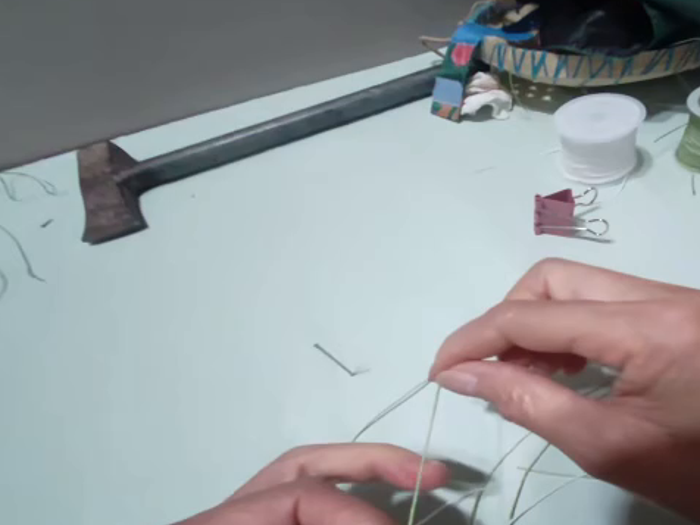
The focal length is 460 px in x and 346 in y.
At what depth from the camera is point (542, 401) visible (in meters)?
0.112

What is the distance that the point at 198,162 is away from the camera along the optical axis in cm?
40.2

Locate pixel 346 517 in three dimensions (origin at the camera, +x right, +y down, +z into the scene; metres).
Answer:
(-0.001, 0.087, 0.113)

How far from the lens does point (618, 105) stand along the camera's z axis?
236mm

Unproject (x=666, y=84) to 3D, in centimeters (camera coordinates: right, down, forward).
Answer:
(20.1, -15.3, 27.6)

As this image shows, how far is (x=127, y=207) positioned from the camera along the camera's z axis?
0.395m

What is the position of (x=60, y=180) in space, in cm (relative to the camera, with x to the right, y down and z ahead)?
(-21.3, -7.9, 47.7)

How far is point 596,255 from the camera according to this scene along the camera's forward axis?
223 millimetres

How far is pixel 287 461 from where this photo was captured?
15.1 centimetres

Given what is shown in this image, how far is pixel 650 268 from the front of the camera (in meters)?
0.203

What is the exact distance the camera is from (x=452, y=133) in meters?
0.340

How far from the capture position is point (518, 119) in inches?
12.88
